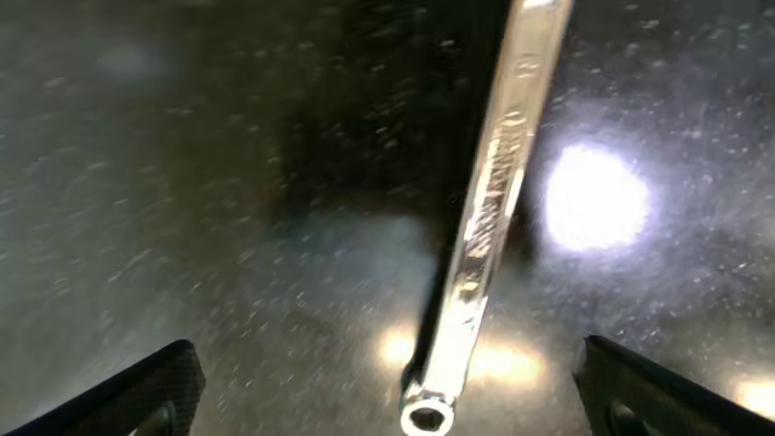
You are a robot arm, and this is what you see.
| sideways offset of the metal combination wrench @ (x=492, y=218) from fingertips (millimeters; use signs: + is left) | -29 |
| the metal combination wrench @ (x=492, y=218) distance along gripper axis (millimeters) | 29 |
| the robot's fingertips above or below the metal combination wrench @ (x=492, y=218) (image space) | below |
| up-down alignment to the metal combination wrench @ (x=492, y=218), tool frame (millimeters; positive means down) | -27 |
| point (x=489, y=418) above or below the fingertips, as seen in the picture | below |
